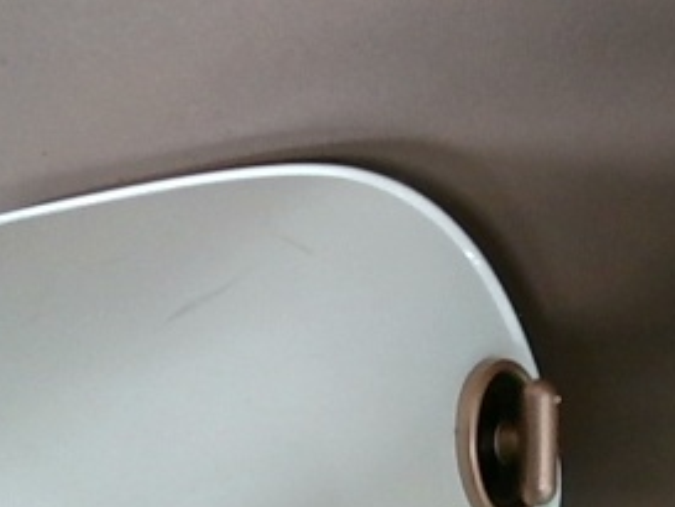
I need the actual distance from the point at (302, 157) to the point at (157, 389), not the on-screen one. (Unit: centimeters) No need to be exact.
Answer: 11cm
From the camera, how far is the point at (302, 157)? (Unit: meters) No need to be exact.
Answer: 0.27m
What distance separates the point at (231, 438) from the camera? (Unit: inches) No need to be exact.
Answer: 7in
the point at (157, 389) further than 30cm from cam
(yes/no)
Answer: no
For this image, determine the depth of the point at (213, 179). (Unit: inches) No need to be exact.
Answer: 10in
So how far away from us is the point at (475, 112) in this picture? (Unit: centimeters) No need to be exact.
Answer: 24cm
